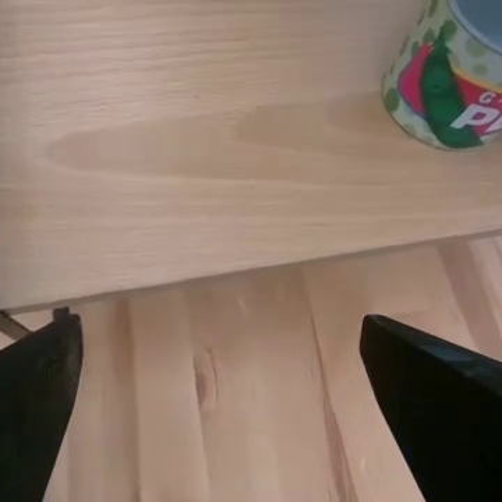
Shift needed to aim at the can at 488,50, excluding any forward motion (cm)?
right by 10.1 centimetres; up by 6.8 centimetres

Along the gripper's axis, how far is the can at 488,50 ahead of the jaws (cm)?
8.7 centimetres

